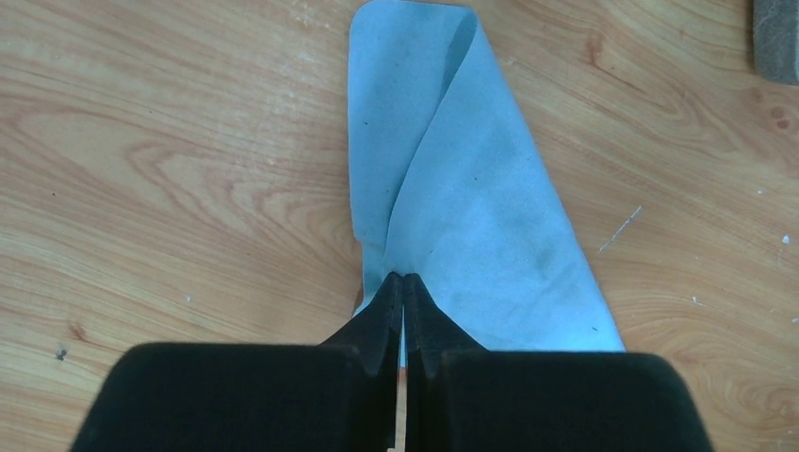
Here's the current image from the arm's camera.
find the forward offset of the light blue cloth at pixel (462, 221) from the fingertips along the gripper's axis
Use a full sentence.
The approach-axis offset between the TCP and the light blue cloth at pixel (462, 221) is 0.013 m.

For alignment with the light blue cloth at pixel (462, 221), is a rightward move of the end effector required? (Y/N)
Y

